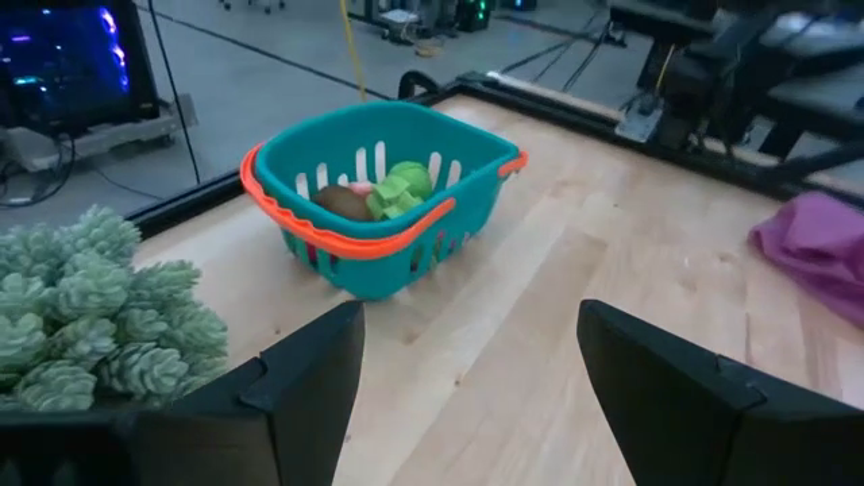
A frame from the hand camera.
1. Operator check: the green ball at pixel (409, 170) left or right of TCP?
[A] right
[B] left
B
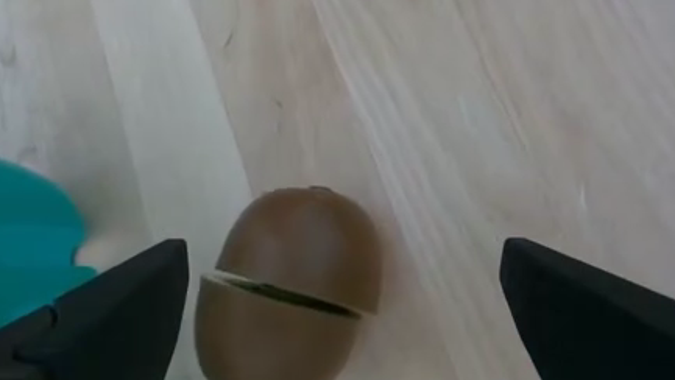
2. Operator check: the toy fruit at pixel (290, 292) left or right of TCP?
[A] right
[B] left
B
